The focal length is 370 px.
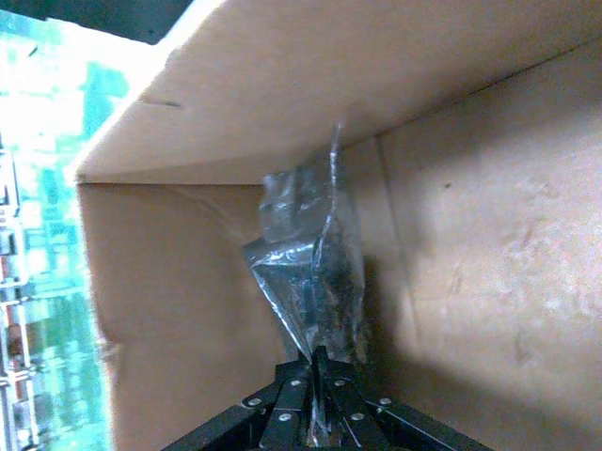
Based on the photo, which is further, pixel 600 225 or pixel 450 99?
pixel 450 99

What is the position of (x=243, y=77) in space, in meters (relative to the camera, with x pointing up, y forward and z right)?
(0.059, 0.149, -0.022)

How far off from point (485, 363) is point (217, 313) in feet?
0.595

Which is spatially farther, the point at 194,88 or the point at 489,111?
the point at 489,111

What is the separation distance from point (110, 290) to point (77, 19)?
1.098ft

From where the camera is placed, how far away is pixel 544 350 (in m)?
0.192

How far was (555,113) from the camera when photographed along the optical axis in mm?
184

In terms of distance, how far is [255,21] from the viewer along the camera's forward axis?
0.117m

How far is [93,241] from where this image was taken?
0.738 feet

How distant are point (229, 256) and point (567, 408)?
0.754ft

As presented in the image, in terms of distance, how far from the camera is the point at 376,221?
25.8 centimetres

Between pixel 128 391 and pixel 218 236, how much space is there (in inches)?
4.77

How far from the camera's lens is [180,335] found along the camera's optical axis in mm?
252

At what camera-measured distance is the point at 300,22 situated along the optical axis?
0.122 m

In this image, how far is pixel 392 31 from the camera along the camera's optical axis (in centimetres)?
13.7

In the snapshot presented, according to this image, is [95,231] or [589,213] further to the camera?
[95,231]

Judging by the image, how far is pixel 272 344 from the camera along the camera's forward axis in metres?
0.307

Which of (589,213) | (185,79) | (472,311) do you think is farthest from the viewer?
(472,311)

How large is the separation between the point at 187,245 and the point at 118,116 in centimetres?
12.3

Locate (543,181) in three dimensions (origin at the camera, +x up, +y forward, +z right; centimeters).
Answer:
(2.2, 18.9, 12.6)

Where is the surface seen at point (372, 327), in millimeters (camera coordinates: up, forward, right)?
(-75, 266, 53)

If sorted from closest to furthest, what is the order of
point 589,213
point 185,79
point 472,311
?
point 185,79
point 589,213
point 472,311

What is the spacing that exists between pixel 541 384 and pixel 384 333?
0.313ft
